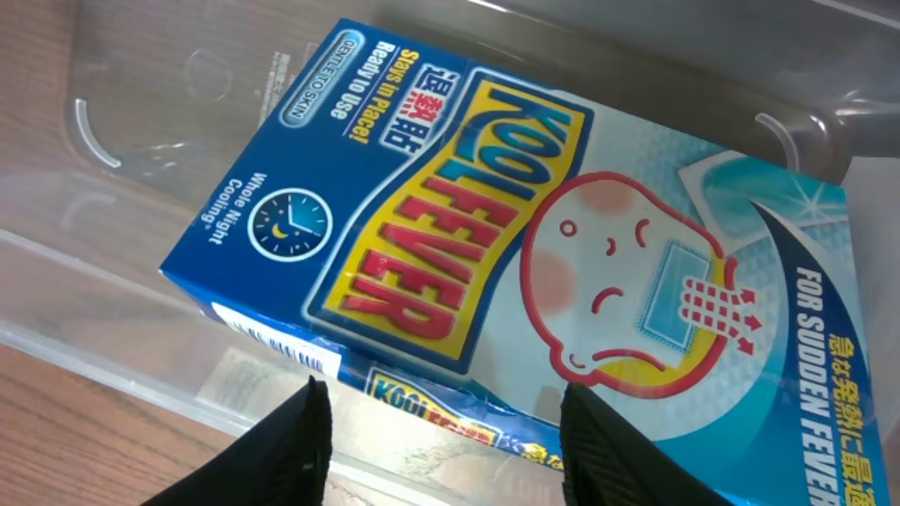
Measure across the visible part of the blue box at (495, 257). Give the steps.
Real size ≈ 18.4 cm
Opposite edges: (234, 166), (870, 388)
Apparent size = √((870 - 234)² + (388 - 166)²) = 674 px
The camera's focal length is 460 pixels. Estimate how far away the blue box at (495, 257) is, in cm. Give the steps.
Distance from the camera = focal length × real size / apparent size = 460 × 18.4 / 674 = 12.6 cm
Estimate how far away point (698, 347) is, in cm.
12.2
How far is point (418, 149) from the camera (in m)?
0.138
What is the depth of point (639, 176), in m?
0.141
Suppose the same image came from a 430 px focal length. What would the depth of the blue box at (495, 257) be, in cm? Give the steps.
Distance from the camera = focal length × real size / apparent size = 430 × 18.4 / 674 = 11.7 cm
